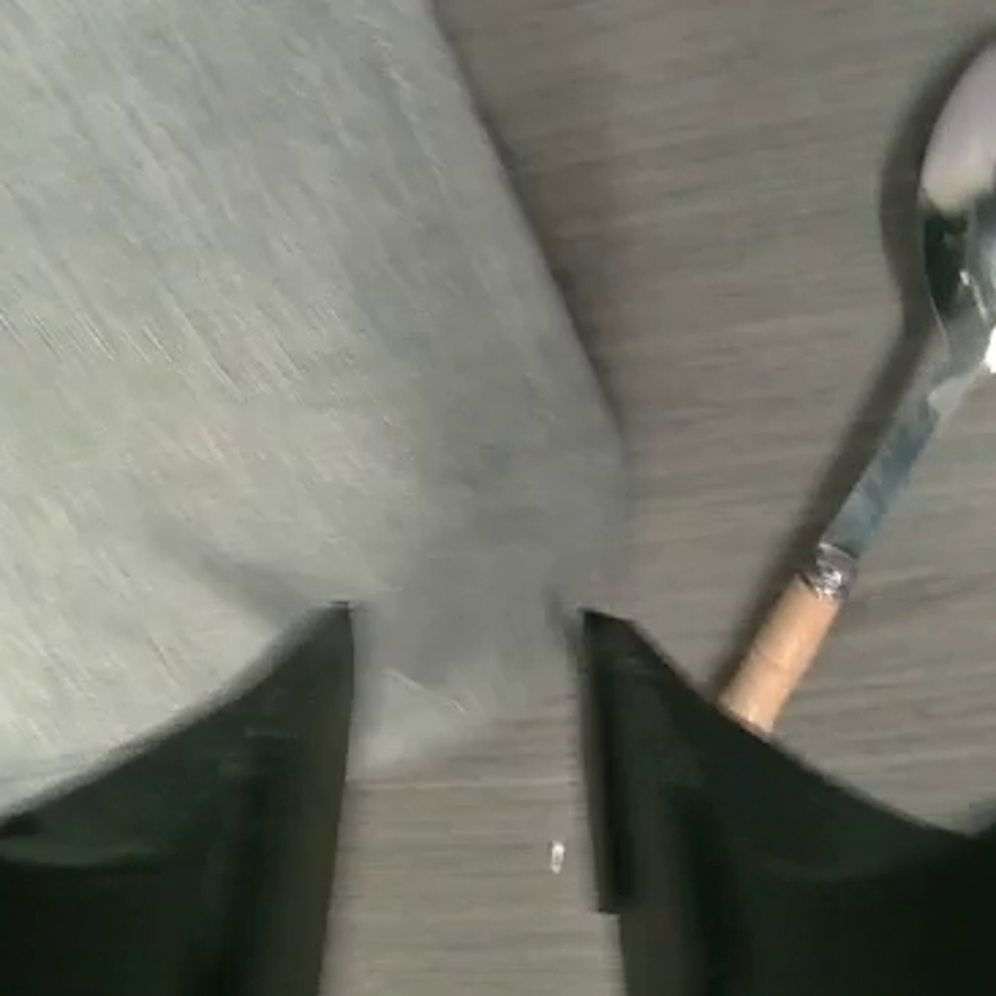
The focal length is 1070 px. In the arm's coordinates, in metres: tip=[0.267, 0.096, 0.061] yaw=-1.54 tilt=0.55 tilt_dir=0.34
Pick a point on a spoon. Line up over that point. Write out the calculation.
Spoon: at (945, 338)
Where the gripper would land: (527, 521)
Offset right in the image ≈ 0.067 m
Offset up in the image ≈ 0.037 m
Image right, in the arm's axes = (cos(yaw), sin(yaw)) = (cos(-1.54), sin(-1.54)) = (0.031, -1.000)
Image up, in the arm's axes = (-sin(yaw), cos(yaw)) = (1.000, 0.031)
Move = offset right · image right + offset up · image up = 0.067 · (0.031, -1.000) + 0.037 · (1.000, 0.031) = (0.039, -0.066) m
New position = tip + move = (0.267, 0.096) + (0.039, -0.066) = (0.306, 0.030) m
Distance to move = √(0.039² + (-0.066)²) = 0.077 m
Lined up already (within 0.02 m)? 0.077 ≥ 0.02, so no
